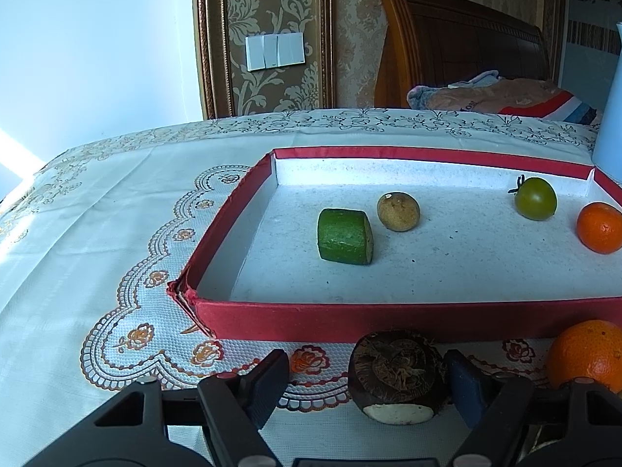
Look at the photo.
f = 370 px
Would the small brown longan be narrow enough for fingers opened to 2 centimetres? no
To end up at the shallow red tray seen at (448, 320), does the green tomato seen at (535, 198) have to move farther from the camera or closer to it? closer
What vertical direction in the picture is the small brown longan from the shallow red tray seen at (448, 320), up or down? up
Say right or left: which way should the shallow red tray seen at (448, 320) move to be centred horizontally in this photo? left
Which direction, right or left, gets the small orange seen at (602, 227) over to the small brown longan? left
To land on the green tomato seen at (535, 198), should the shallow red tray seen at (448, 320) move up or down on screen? up
